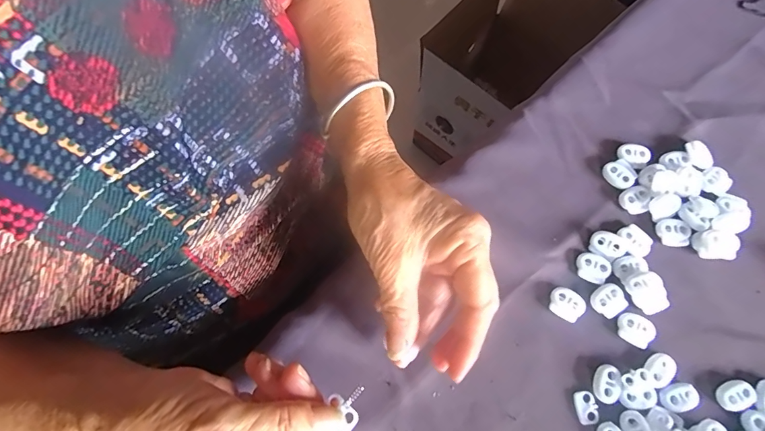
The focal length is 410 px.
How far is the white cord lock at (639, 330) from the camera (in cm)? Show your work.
Edge pixels: (617, 318), (654, 339)
Physical span ≈ 2.7 cm
Span in pixels = √((654 − 617)² + (339 − 318)²) = 43 px
Depth = focal length × physical span ÷ span in pixels = 410 × 2.7 ÷ 43 = 25.7 cm
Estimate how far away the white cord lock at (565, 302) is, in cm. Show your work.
Edge pixels: (550, 293), (583, 314)
Physical span ≈ 2.6 cm
Span in pixels = √((583 − 550)² + (314 − 293)²) = 39 px
Depth = focal length × physical span ÷ span in pixels = 410 × 2.6 ÷ 39 = 27.3 cm
